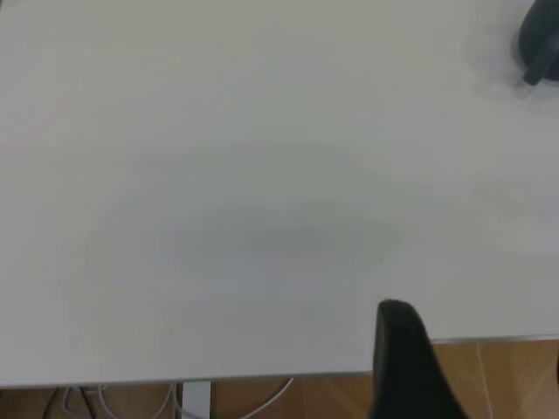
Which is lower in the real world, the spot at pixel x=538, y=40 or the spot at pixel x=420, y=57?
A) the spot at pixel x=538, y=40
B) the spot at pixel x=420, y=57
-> B
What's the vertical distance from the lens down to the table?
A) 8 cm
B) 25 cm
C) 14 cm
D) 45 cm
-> D
